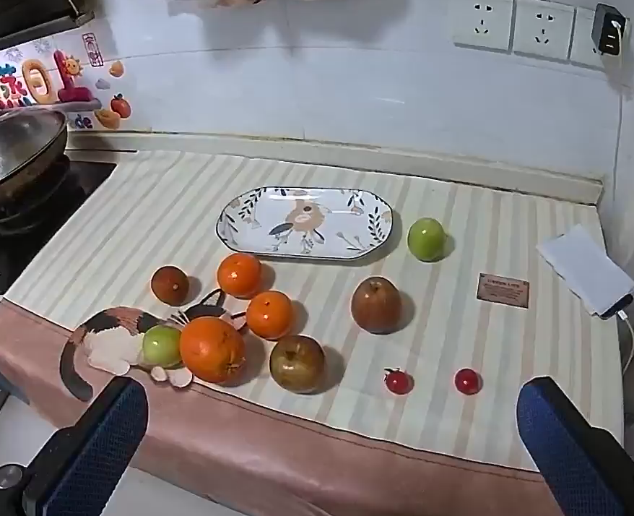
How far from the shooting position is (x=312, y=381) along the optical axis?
1.602ft

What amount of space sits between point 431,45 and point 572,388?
1.709 ft

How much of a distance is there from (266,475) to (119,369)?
0.255 m

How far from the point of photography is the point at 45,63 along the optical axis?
2.856 feet

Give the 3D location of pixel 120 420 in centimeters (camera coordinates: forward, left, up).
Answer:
(9.8, 4.9, -4.0)

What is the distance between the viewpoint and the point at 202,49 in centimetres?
73.9

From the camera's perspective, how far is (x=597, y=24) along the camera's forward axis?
0.454 meters

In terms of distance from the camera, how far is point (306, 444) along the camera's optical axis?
465mm

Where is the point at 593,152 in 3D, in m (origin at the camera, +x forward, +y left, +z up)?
(0.626, -0.457, 0.174)

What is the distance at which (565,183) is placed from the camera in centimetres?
67.8

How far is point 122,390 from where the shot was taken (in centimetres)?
10.2

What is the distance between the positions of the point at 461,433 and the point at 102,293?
22.27 inches

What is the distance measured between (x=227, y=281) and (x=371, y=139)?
368 mm

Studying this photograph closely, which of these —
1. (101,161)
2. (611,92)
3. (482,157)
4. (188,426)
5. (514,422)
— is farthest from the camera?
(101,161)

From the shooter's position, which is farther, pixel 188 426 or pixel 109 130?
pixel 109 130

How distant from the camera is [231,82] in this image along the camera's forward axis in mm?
776

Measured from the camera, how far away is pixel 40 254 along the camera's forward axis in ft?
2.476

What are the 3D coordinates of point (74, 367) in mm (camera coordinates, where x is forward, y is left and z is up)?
(566, 352, -158)

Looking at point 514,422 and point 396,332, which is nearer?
point 514,422

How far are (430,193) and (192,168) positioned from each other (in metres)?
0.477

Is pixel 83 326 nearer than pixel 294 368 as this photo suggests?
No

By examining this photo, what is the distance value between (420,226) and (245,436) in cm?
36.1

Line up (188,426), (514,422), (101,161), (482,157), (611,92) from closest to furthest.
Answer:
(514,422) < (188,426) < (611,92) < (482,157) < (101,161)
